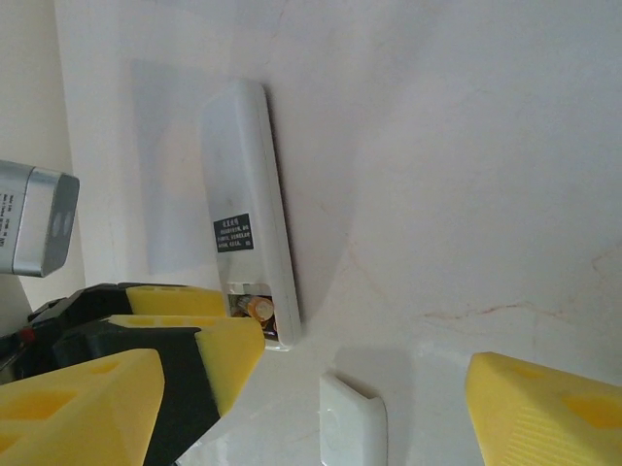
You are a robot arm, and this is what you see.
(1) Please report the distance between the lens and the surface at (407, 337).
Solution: Around 142 millimetres
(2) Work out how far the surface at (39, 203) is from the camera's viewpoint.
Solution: Around 150 millimetres
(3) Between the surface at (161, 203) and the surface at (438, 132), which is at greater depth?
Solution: The surface at (161, 203)
